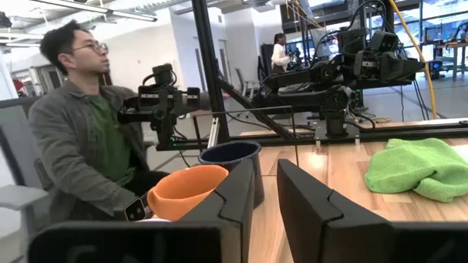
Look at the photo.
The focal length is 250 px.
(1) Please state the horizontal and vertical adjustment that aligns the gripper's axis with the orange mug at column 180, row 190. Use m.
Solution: 0.097 m left and 0.143 m down
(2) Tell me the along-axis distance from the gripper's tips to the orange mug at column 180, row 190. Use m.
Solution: 0.186 m
